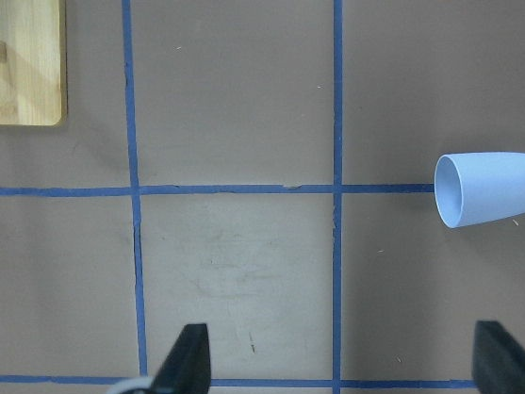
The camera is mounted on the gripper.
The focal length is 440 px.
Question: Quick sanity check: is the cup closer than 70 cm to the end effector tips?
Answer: yes

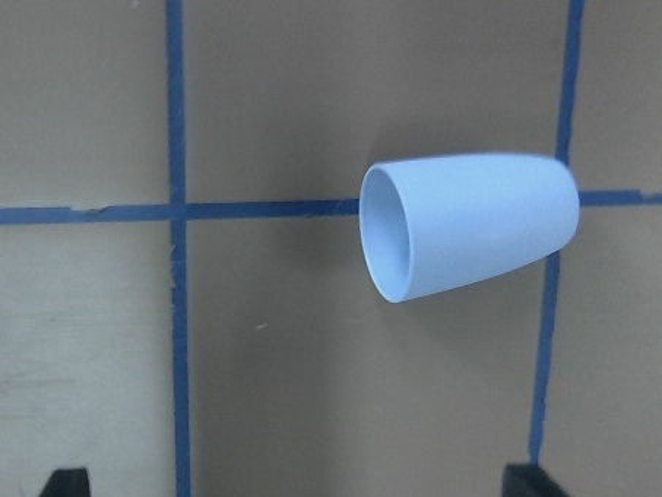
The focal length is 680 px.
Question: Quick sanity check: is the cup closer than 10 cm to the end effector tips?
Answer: no

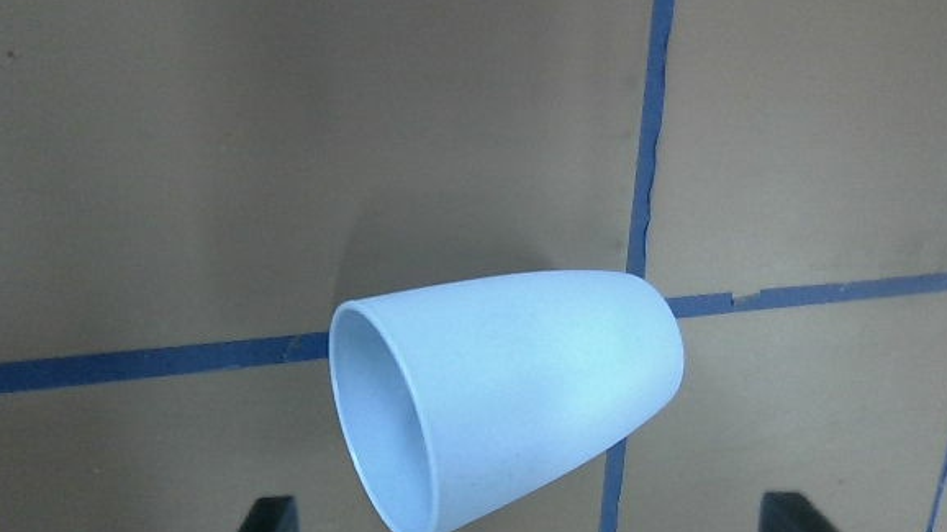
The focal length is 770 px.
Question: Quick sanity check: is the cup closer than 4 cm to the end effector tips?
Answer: no

